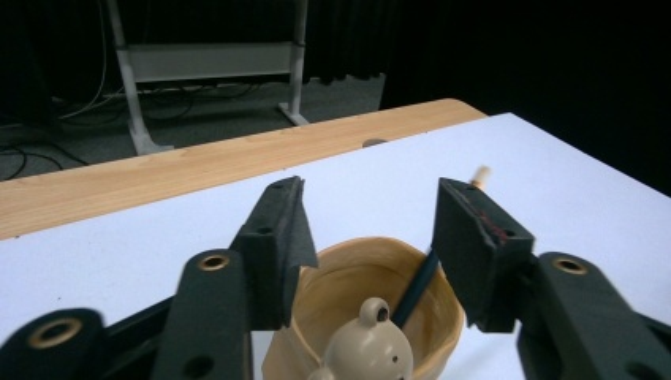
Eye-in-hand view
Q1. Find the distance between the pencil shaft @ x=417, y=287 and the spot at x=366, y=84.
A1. 246.0 centimetres

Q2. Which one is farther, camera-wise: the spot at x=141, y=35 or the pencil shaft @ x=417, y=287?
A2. the spot at x=141, y=35

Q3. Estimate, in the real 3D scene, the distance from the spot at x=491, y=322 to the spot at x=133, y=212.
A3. 26.4 centimetres

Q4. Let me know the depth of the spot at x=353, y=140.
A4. 43.2 centimetres

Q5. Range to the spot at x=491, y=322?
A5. 7.7 centimetres

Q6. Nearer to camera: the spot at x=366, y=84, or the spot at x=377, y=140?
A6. the spot at x=377, y=140

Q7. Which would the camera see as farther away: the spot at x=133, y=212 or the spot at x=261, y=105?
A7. the spot at x=261, y=105

